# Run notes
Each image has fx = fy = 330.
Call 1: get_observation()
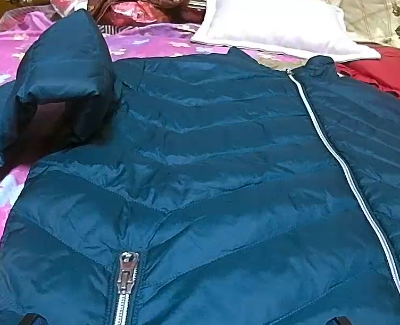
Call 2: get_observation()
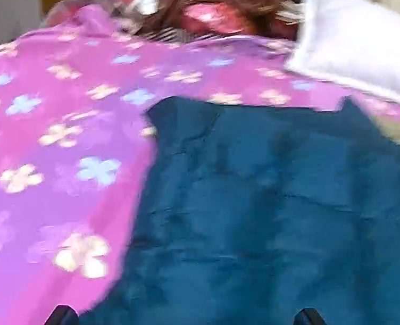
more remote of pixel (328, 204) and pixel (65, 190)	Pixel (65, 190).
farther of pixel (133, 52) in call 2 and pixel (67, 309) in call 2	Pixel (133, 52) in call 2.
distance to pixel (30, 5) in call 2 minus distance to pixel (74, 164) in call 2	83.3 centimeters.
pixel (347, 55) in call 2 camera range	53.5 centimeters.
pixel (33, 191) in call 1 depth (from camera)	21.1 centimeters.
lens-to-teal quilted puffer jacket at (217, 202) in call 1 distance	22.0 centimeters.
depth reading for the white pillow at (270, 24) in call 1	72.3 centimeters.
